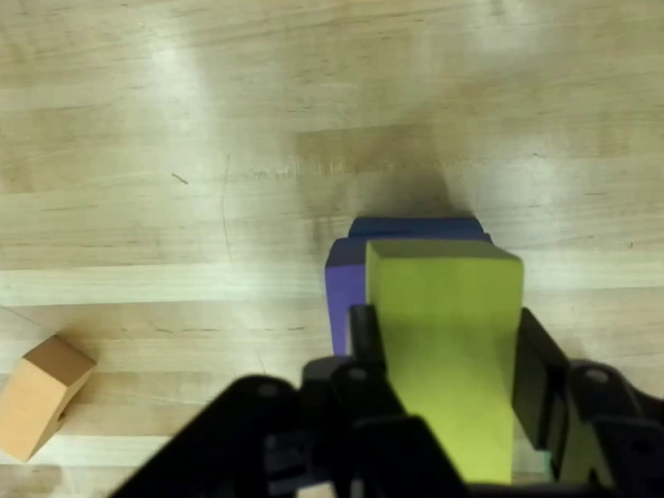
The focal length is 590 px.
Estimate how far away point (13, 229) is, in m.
0.399
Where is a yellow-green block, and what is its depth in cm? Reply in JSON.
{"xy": [444, 283], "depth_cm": 15.3}
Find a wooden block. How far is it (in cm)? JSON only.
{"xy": [52, 372], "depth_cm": 39.4}
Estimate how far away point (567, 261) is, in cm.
35.6
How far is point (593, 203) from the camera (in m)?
0.344
